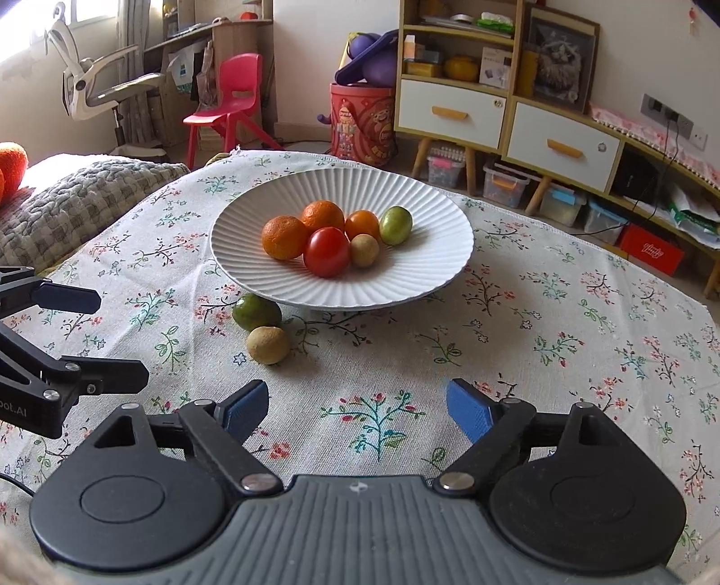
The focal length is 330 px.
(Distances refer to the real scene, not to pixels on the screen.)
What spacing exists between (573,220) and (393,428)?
1.168m

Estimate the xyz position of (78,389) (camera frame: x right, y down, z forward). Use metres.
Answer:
(-0.122, 0.037, 0.106)

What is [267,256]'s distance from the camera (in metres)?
0.251

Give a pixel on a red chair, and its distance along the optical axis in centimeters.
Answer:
[224, 99], 123.6 centimeters

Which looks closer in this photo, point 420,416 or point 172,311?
point 420,416

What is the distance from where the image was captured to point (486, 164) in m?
1.034

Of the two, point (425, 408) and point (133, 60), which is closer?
point (425, 408)

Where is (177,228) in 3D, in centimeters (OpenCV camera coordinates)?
(-19.1, -8.3, 31.5)

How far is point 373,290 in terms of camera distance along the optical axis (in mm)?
218

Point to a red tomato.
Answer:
[327,252]

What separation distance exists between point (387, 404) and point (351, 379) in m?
0.027

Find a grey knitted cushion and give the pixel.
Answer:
(76, 207)

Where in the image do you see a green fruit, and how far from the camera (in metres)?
[256, 312], 0.208 metres

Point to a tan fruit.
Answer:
(268,344)

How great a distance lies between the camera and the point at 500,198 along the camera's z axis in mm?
1072

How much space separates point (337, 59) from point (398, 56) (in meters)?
0.476

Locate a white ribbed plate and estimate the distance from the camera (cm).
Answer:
(432,212), 28.6 cm

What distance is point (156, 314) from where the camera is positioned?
0.747 ft

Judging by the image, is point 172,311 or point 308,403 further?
point 172,311

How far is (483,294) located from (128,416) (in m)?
0.251

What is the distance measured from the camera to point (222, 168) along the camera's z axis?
40.1cm

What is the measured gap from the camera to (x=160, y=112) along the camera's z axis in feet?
4.847

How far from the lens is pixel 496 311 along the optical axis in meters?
0.245
